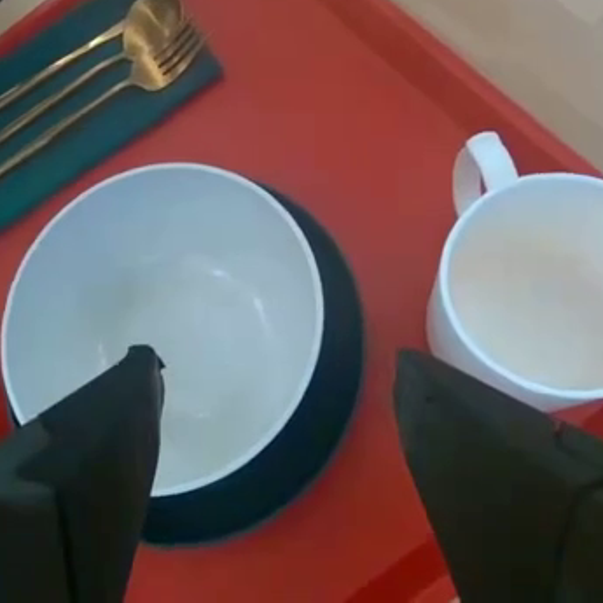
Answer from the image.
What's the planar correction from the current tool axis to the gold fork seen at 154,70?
left by 0.06 meters, up by 0.06 meters
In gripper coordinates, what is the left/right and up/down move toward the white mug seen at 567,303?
right by 0.13 meters, down by 0.03 meters
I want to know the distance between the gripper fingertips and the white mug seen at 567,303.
0.18 meters
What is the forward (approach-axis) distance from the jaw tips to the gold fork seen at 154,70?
0.32 meters
